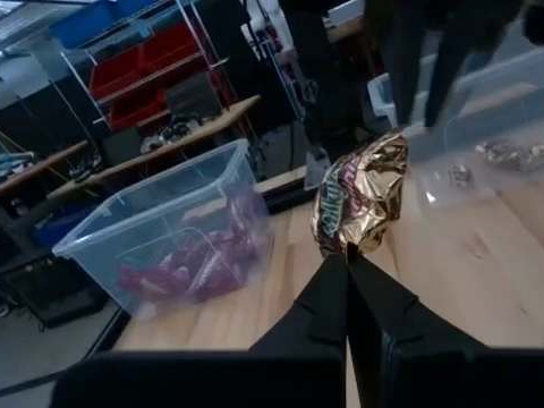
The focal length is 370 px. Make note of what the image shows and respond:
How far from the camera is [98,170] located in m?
2.945

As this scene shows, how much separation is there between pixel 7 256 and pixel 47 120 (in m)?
1.466

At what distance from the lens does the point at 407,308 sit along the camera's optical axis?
68 mm

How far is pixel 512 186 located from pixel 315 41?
1.037 feet

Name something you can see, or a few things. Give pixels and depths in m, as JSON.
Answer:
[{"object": "gold foil candy", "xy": [362, 198], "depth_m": 0.112}]

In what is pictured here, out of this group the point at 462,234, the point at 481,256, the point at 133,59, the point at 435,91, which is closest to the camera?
the point at 435,91

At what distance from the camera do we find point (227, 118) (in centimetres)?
266.1

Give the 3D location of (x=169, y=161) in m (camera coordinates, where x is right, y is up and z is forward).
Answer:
(-0.752, 0.315, 2.803)

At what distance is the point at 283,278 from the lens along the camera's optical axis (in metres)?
0.465

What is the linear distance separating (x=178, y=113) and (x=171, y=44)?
795 mm

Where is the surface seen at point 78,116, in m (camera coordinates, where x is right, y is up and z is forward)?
(-1.954, 0.894, 3.912)

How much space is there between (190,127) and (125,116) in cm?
117.5

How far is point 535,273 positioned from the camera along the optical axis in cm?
29.4

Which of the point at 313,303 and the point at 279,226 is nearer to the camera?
the point at 313,303

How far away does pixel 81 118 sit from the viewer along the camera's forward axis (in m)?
3.917

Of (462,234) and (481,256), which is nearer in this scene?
(481,256)

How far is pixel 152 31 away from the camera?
3.461m

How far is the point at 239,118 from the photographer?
276.0 centimetres
